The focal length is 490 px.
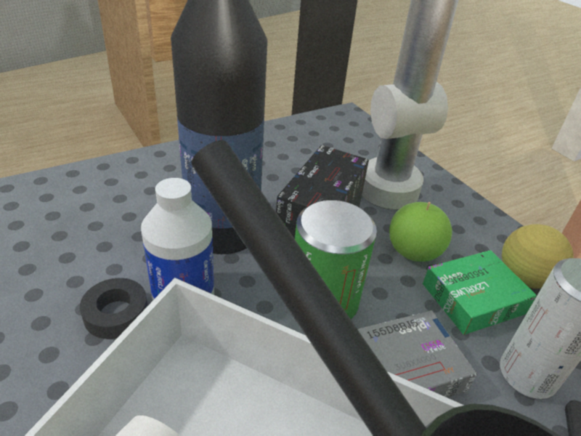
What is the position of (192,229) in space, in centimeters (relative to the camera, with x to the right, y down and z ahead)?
(-8.6, 1.1, 43.4)

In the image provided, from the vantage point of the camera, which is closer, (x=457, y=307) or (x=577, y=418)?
(x=577, y=418)

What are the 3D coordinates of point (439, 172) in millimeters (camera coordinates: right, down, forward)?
(221, -68, 732)

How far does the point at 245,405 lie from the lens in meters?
0.420

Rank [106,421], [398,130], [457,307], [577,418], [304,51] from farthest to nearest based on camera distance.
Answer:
[304,51] > [398,130] > [457,307] > [577,418] > [106,421]

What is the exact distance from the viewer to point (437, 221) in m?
0.541

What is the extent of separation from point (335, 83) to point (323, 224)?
1733 millimetres

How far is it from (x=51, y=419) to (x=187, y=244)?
167mm

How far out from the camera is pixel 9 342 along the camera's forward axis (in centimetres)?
45.4

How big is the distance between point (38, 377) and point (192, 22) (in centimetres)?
33.5

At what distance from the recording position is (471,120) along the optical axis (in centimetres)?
255.4

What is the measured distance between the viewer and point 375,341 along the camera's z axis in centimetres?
44.9

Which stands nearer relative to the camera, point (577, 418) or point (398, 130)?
point (577, 418)

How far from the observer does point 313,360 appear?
1.307 feet

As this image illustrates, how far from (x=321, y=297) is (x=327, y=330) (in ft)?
0.049

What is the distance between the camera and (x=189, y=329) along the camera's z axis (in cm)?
45.9

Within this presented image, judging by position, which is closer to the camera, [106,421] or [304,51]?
[106,421]

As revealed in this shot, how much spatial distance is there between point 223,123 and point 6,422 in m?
0.310

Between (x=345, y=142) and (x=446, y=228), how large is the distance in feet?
0.934

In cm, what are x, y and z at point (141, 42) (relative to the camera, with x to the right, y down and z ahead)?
(-51.7, -61.1, 170.9)

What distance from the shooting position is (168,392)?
0.424 metres

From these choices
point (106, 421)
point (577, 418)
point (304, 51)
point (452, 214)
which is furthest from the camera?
point (304, 51)

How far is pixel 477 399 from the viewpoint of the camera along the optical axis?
444mm
